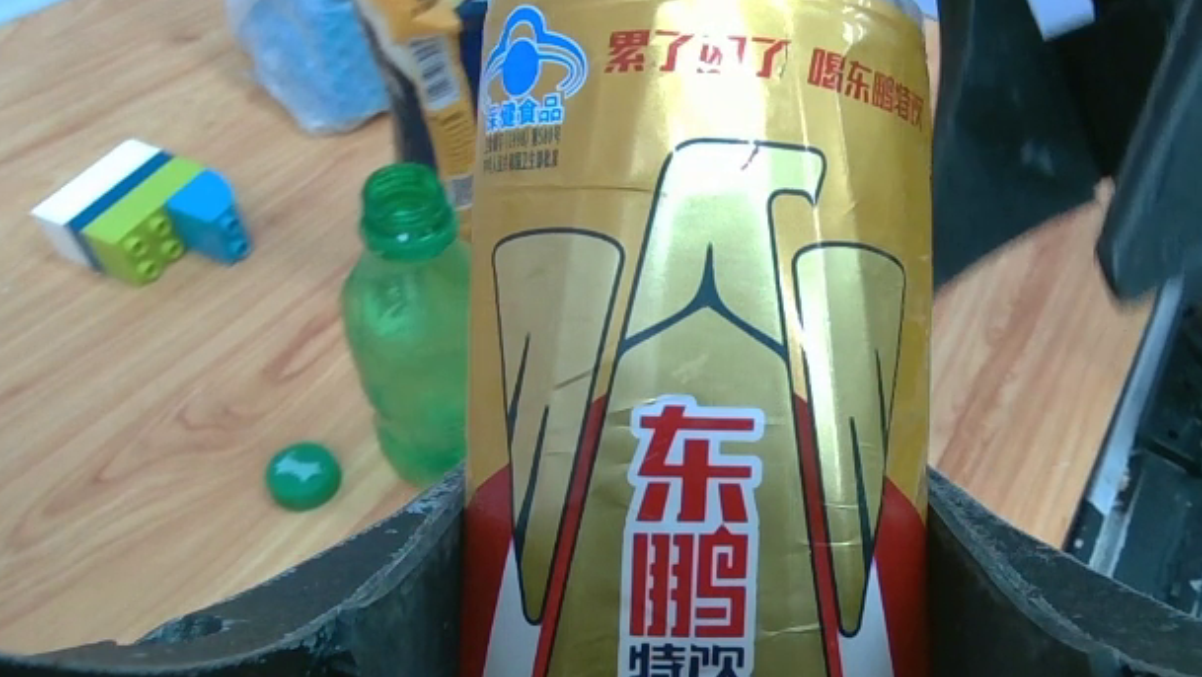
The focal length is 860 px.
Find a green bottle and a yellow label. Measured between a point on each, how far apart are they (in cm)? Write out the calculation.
Green bottle: pixel (409, 281), depth ≈ 28.4 cm
Yellow label: pixel (699, 291), depth ≈ 9.2 cm
Gap across the image ≈ 10.2 cm
Depth gap = 28.4 − 9.2 = 19.2 cm
Total distance = √(gap across the image² + depth gap²) = √(10.2² + 19.2²) = 21.7 cm
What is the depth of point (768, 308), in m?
0.09
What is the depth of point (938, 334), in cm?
48.2
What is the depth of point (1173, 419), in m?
0.46
